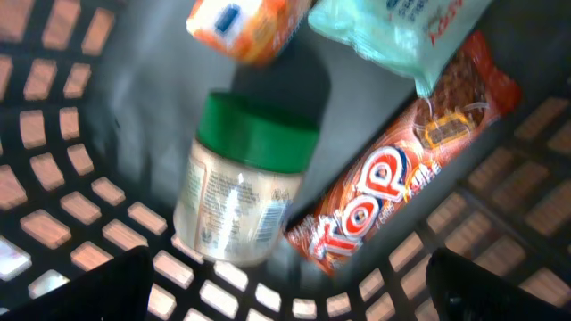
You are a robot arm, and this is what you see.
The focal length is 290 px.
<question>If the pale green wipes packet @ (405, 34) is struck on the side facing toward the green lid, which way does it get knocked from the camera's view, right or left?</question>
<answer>right</answer>
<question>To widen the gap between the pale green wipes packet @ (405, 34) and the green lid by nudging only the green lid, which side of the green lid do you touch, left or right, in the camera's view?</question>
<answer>right</answer>
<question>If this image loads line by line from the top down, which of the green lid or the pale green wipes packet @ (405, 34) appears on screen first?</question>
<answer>the pale green wipes packet</answer>
